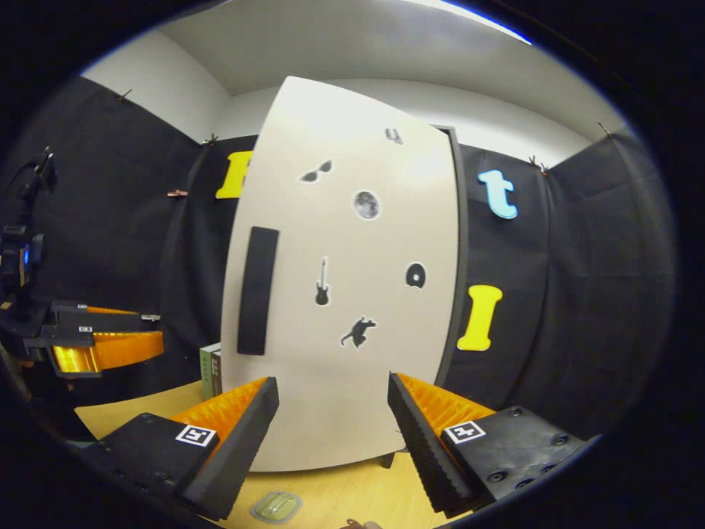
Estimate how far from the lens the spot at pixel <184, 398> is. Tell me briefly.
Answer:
20.7 in from the camera.
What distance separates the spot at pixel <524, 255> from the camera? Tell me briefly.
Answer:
About 32.9 in from the camera.
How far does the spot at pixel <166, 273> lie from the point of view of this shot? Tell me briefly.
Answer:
Close to 33.1 in.
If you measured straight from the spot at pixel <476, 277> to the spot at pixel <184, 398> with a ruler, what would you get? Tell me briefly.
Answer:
Roughly 47.6 in in a straight line.
